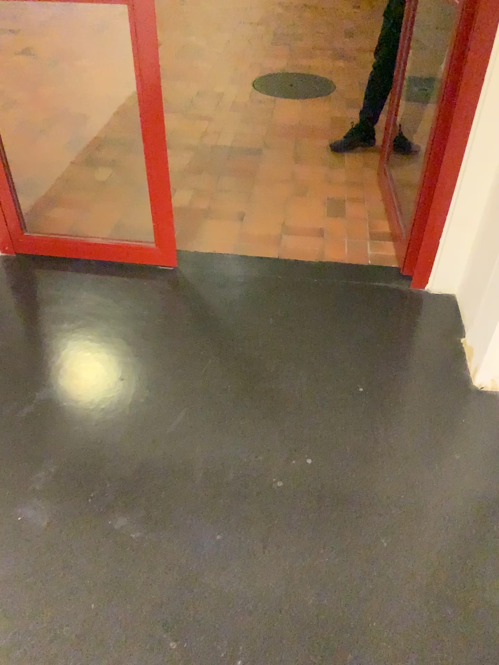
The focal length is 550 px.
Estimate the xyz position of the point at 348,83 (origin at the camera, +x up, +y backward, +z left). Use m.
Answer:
(2.09, -4.75, -0.86)

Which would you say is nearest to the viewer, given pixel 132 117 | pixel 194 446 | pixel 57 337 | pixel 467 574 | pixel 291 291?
pixel 467 574

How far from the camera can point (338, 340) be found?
82.1 inches

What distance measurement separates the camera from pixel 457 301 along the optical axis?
2238 millimetres

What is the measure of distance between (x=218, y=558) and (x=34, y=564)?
1.54 ft

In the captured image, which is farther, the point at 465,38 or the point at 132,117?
the point at 132,117

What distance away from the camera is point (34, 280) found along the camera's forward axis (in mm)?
2369

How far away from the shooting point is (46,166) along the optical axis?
3.03 m

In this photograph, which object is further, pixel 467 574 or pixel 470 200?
pixel 470 200

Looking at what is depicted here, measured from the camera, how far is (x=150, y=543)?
1450 mm

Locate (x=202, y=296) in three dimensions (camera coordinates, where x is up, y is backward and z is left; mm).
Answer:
(121, -2287, 189)

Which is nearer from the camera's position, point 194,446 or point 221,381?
point 194,446

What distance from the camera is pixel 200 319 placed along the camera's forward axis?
217cm

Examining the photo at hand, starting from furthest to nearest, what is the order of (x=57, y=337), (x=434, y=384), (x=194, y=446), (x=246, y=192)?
(x=246, y=192) > (x=57, y=337) > (x=434, y=384) > (x=194, y=446)

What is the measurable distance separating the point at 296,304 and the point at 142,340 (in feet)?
2.08

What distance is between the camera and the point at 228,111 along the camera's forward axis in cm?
403

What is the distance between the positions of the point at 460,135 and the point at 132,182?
1.83m

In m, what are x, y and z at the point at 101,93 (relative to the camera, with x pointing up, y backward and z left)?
(1.81, -4.31, 1.15)

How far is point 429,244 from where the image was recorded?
2184 millimetres

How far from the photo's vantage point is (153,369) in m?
1.96

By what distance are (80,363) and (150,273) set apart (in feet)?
1.99

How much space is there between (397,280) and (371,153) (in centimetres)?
138

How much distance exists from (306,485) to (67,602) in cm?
69
